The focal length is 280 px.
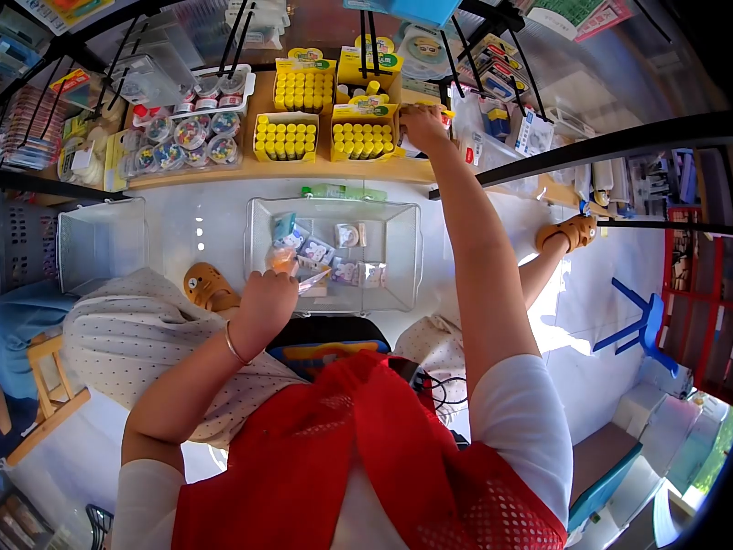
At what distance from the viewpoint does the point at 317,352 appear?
50.4cm

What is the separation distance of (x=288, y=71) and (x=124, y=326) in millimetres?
554

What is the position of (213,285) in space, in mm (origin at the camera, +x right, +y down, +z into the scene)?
(-361, 26, 601)

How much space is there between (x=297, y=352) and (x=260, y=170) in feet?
1.334

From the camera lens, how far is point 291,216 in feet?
2.100

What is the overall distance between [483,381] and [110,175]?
32.90 inches

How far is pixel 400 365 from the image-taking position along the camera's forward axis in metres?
0.448

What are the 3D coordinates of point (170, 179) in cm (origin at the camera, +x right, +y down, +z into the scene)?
(-44.9, -22.6, 51.1)

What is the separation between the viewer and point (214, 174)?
540 mm

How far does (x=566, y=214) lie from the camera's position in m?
0.873

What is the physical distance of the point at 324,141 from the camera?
1.860 ft

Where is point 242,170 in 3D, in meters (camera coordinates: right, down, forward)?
(-0.277, -0.241, 0.569)

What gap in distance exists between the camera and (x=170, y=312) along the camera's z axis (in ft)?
1.191

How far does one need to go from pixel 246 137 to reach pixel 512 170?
55.2cm

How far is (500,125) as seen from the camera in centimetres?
65.3

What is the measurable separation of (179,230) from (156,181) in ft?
0.483

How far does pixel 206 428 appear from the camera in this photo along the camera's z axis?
1.050ft
